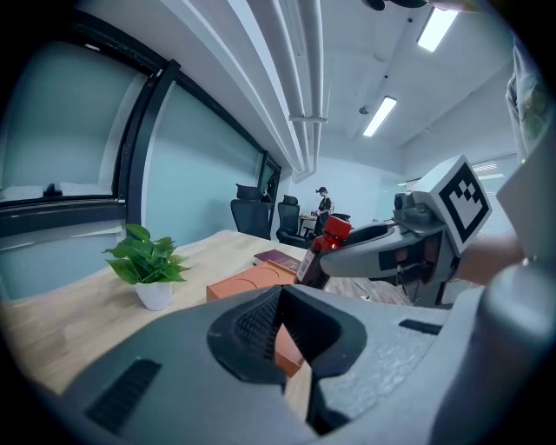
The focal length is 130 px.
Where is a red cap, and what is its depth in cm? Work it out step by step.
Pixel: (339, 228)
Edge pixels: (326, 221), (348, 233)
Size in pixels = sqrt((348 - 326)^2 + (233 - 221)^2) = 25 px
Actual size: about 3.0 cm
Depth = focal length * actual size / size in pixels = 130 * 3.0 / 25 = 15.6 cm
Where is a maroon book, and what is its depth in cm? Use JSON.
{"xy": [274, 255], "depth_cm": 59.8}
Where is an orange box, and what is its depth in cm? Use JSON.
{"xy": [267, 274], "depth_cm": 39.3}
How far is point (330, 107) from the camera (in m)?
2.27
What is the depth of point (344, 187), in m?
3.36
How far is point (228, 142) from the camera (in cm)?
121.8
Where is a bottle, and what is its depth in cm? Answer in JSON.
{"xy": [311, 275], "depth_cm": 14.7}
